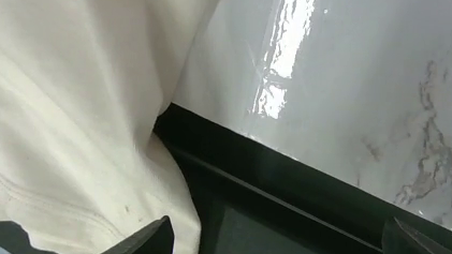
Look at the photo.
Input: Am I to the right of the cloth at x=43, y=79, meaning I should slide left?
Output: yep
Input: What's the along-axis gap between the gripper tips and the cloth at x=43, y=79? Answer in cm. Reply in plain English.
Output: 5.6cm.
